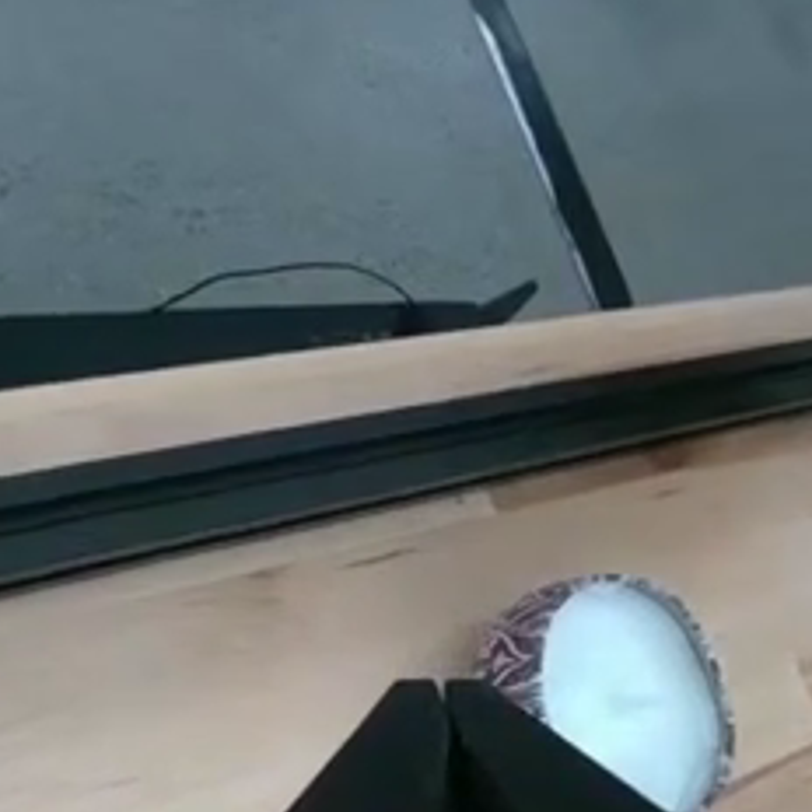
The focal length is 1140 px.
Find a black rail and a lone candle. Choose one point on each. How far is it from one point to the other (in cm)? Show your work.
Black rail: at (92, 502), depth ≈ 24.1 cm
Lone candle: at (621, 680), depth ≈ 26.2 cm
Difference in the image plane ≈ 12.4 cm
Depth difference = 26.2 - 24.1 = 2.1 cm
Straight-line distance = √(difference in the image plane² + depth difference²) = √(12.4² + 2.1²) = 12.6 cm
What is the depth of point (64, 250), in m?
1.271
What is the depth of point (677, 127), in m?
1.841
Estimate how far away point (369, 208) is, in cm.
149.0
